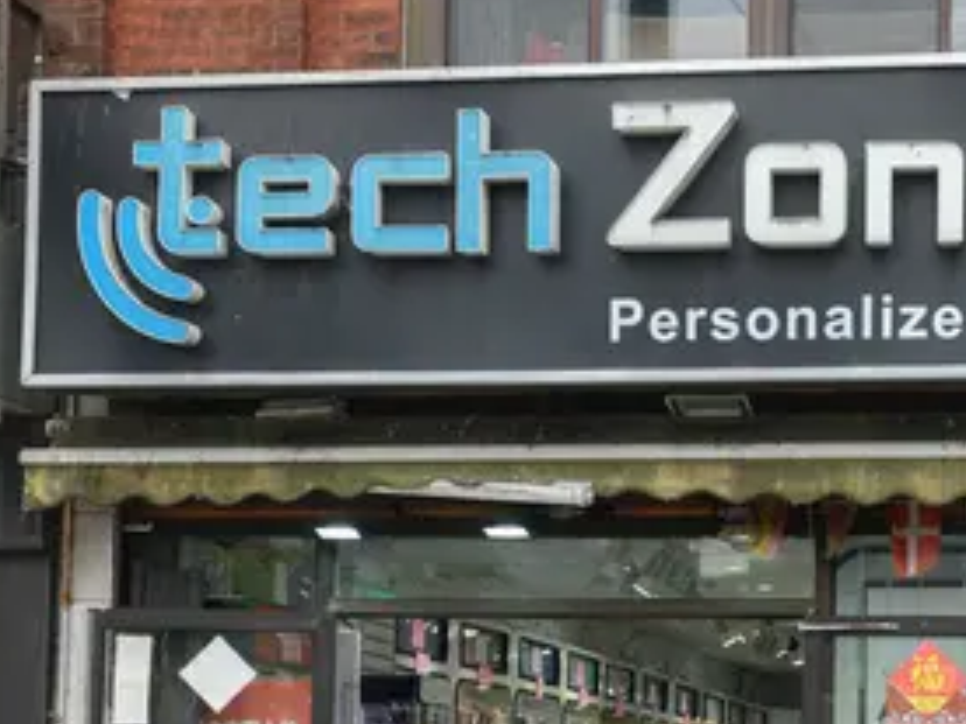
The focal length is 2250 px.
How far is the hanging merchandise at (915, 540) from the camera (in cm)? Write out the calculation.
Edge pixels: (913, 500), (917, 578)
Physical size: about 30.9 cm
Size in pixels = sqrt((917 - 913)^2 + (578 - 500)^2) = 78 px
Distance from the camera = focal length * physical size / size in pixels = 2250 * 30.9 / 78 = 891.3 cm
